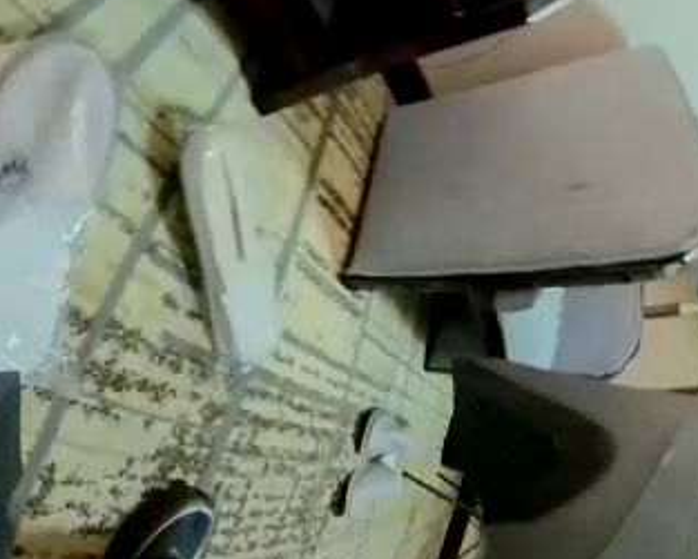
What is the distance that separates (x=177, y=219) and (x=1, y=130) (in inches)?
8.45

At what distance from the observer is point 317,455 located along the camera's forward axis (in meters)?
0.639

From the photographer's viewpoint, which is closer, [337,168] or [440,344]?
[337,168]

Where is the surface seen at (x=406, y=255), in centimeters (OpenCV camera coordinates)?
(10.3, -4.2, 62.0)

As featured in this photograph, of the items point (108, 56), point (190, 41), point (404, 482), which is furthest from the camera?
point (404, 482)

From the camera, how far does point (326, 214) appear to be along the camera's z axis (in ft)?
2.061

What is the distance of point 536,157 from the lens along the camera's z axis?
0.583m

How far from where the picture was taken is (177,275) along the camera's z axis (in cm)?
35.0

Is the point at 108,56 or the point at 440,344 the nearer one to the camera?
the point at 108,56

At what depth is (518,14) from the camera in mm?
279

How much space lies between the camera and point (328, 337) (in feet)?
2.124

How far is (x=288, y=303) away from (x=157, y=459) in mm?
290

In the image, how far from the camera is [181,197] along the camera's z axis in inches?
13.65

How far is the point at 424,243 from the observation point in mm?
613

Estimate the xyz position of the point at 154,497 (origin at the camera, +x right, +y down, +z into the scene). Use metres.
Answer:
(-0.205, 0.273, 0.337)

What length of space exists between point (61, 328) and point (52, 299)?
5.5 cm

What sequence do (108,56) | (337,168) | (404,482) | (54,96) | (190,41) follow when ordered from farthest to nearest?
(404,482), (337,168), (190,41), (108,56), (54,96)

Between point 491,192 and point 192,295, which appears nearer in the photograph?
point 192,295

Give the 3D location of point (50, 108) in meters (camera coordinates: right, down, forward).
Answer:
(-0.217, -0.123, 0.163)

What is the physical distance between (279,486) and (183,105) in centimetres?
60.7

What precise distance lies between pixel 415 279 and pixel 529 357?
39.7cm

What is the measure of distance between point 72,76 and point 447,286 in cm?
58.7

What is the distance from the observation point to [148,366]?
0.325m
